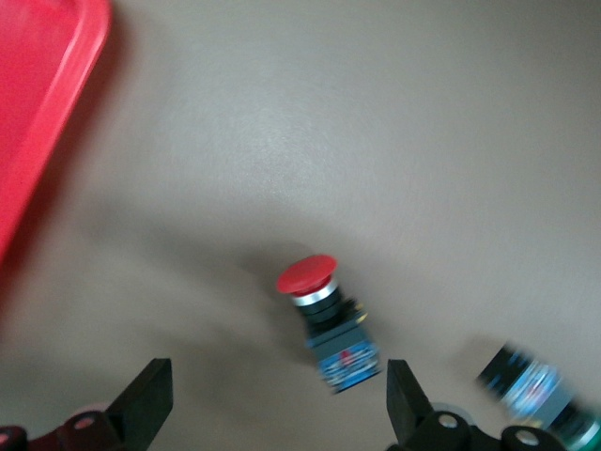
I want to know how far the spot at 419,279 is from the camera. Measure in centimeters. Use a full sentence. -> The camera is separated from the spot at 419,279 by 24.4 cm.
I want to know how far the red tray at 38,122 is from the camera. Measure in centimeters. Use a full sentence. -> The camera is separated from the red tray at 38,122 by 18.8 cm.
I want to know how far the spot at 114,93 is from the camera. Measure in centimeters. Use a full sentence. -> The camera is separated from the spot at 114,93 by 21.6 cm.
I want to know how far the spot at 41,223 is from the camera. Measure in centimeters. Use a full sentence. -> The camera is separated from the spot at 41,223 by 22.0 cm.
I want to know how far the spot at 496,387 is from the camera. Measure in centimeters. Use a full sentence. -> The camera is separated from the spot at 496,387 by 23.9 cm.
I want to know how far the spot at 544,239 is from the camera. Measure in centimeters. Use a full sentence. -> The camera is separated from the spot at 544,239 by 24.8 cm.
